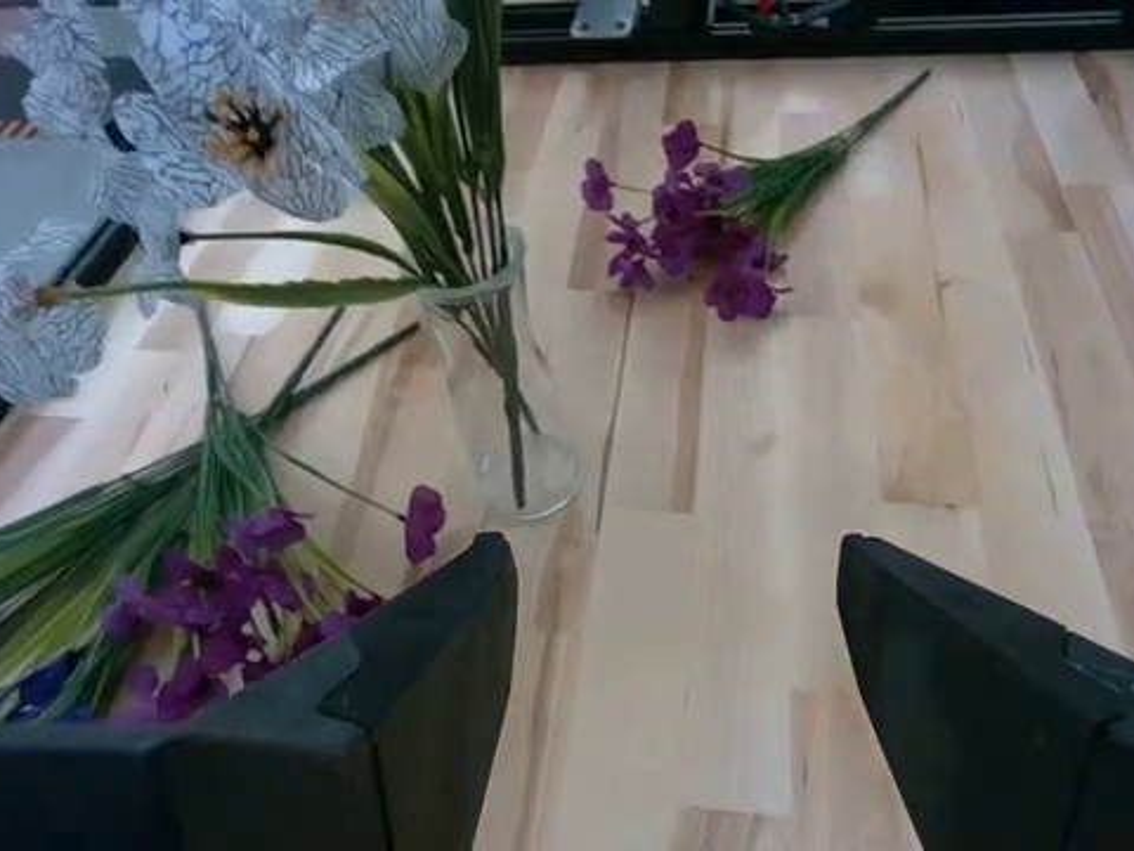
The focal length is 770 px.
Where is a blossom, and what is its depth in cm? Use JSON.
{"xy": [424, 507], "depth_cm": 35.1}
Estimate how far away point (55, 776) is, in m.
0.04
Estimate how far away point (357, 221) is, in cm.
53.2
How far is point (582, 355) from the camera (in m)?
0.43
